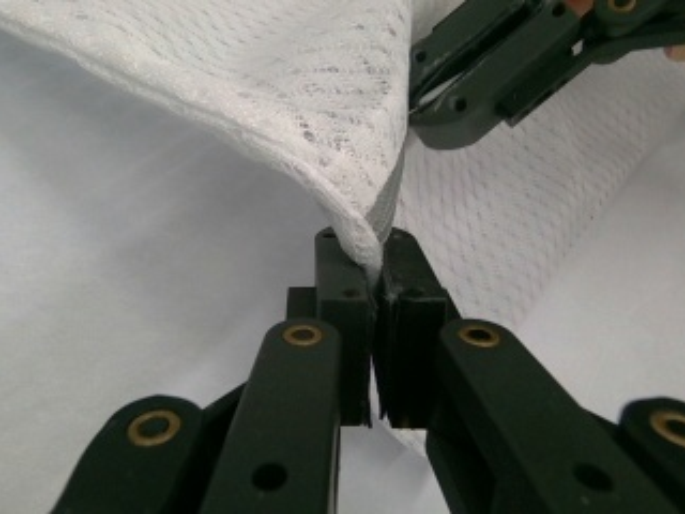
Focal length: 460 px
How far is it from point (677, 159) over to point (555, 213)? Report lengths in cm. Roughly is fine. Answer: 9
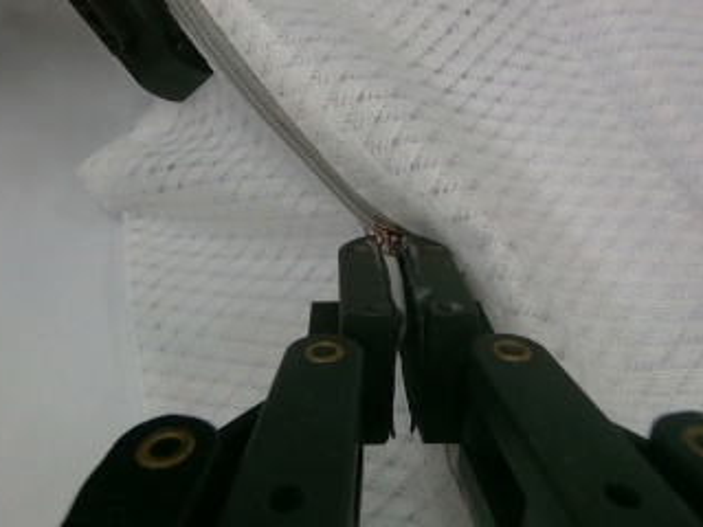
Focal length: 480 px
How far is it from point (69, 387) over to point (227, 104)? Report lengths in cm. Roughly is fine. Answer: 10
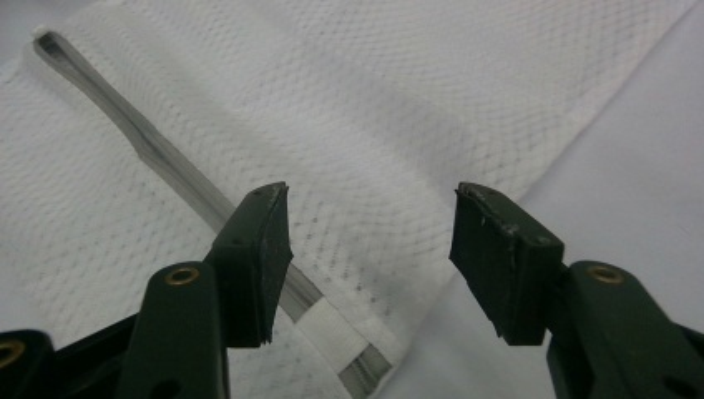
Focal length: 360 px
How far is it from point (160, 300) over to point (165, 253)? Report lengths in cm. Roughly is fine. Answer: 10
